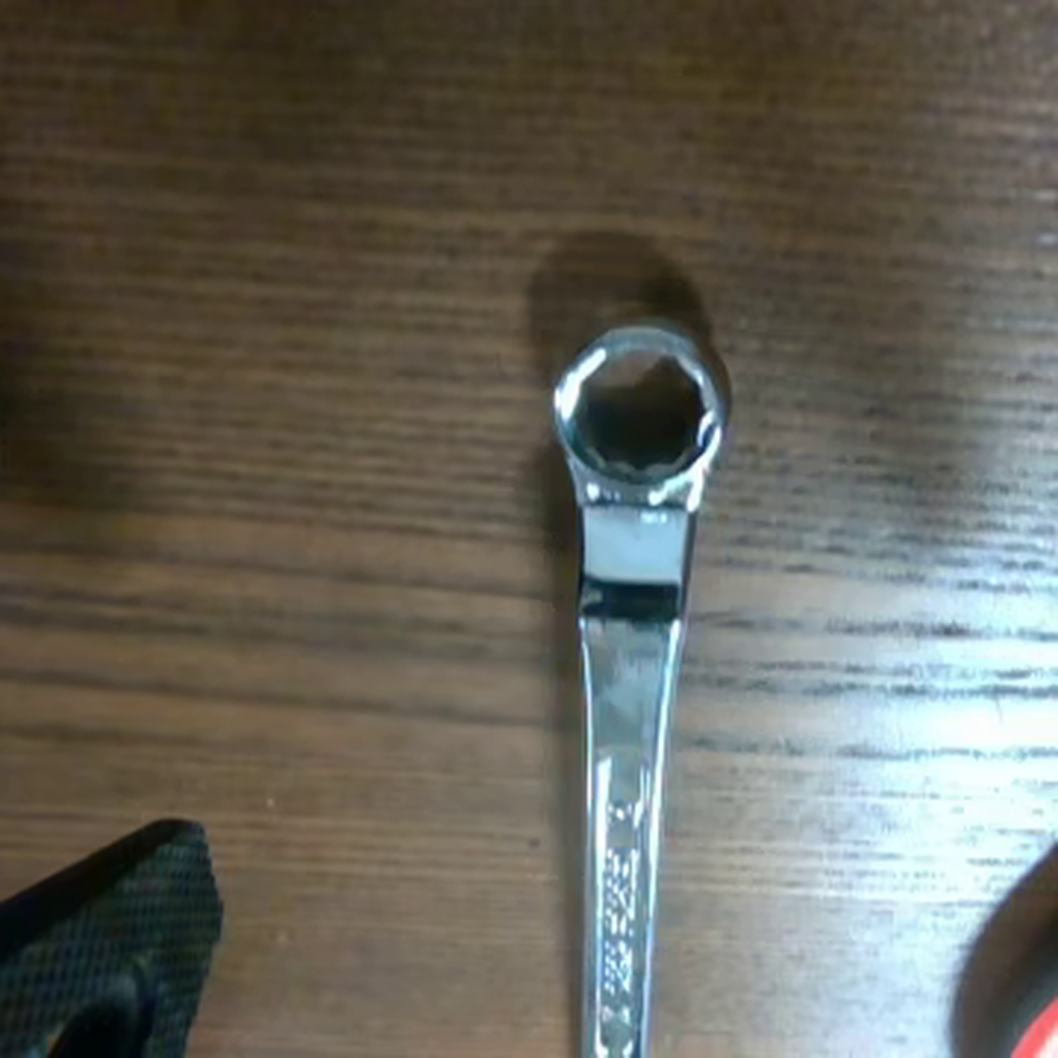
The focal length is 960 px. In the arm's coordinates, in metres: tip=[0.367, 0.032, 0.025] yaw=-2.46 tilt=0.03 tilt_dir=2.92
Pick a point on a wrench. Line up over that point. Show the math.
Wrench: at (639, 398)
Going straight down, the gripper lands at: (669, 731)
Error right in the picture: about -0.004 m
Error up in the picture: about 0.038 m
Picture right, in the arm's axes = (cos(yaw), sin(yaw)) = (cos(-2.46), sin(-2.46)) = (-0.777, -0.630)
Picture up, in the arm's axes = (-sin(yaw), cos(yaw)) = (0.630, -0.777)
Move = error right * picture right + error up * picture up = -0.004 * (-0.777, -0.630) + 0.038 * (0.630, -0.777) = (0.027, -0.027) m
Target = tip + move = (0.367, 0.032) + (0.027, -0.027) = (0.394, 0.005) m
Length of the move = sqrt(0.027^2 + (-0.027)^2) = 0.038 m
Already lined up (within 0.02 m)? 0.038 >= 0.02, so no
